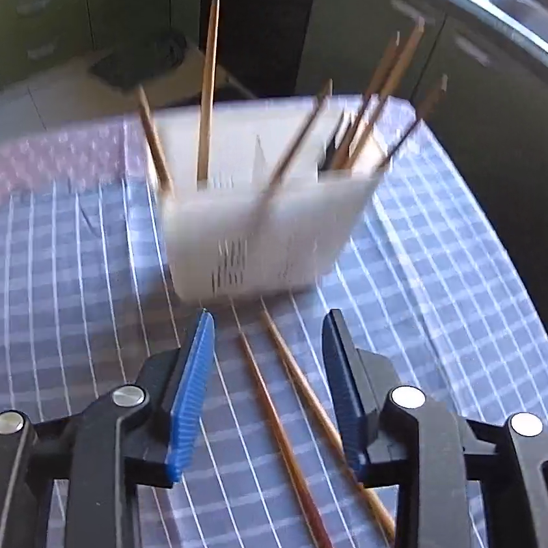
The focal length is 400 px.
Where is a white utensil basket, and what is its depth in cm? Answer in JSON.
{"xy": [231, 239], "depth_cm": 25.8}
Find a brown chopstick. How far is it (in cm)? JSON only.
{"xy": [307, 504], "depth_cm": 24.7}
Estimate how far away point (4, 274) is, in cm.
32.5
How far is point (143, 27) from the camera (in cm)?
168.1
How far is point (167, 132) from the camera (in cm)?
24.5
